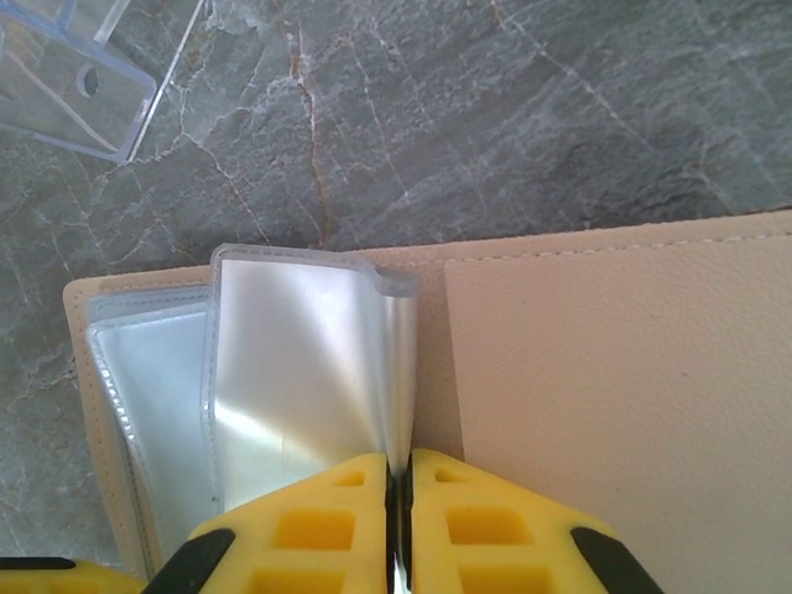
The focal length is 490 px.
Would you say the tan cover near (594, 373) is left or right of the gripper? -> right
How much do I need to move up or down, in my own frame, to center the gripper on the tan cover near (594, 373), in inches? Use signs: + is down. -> -0.9
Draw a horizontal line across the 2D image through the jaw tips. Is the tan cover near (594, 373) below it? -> no
